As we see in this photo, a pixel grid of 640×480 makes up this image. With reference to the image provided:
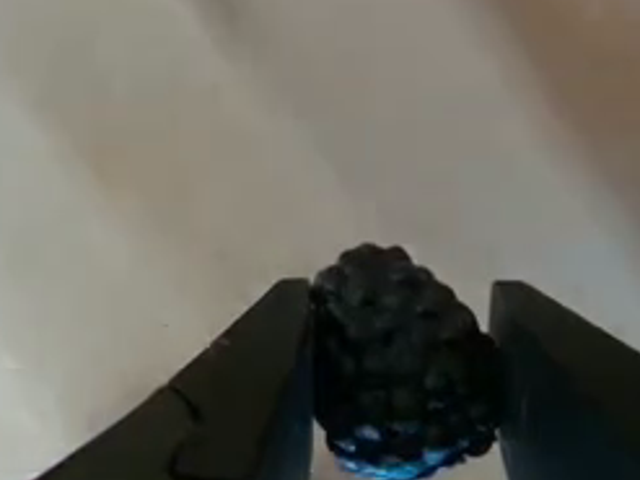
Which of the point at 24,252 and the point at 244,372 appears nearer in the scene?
the point at 244,372

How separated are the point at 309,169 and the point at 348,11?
33 mm

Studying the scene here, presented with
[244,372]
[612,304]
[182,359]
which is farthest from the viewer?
[182,359]

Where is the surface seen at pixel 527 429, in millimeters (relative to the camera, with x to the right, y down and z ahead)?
(22, 20, 90)

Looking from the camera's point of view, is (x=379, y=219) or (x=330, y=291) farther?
(x=379, y=219)

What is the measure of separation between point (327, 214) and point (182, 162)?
33mm

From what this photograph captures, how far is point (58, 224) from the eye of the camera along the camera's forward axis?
18.9 cm

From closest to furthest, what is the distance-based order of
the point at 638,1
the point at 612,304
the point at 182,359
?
the point at 638,1
the point at 612,304
the point at 182,359

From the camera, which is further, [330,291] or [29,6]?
[29,6]

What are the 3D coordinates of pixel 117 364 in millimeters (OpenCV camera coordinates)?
(-47, 29, 198)

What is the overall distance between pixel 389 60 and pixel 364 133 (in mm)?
16

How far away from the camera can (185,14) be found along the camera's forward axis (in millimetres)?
169

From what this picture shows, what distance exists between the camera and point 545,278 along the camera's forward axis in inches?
6.85

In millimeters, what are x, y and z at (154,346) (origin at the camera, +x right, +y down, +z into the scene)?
(-38, 24, 195)

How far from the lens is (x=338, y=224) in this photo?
17.8cm

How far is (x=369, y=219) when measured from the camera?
176 millimetres

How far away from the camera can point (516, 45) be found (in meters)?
0.16

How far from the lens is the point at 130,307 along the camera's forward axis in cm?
19.3

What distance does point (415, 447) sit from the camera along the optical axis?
3.58 inches

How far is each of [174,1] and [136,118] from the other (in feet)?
0.09

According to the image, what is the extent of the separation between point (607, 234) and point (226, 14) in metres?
0.09

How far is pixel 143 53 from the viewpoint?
17.3cm

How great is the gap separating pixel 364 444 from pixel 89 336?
0.12 m
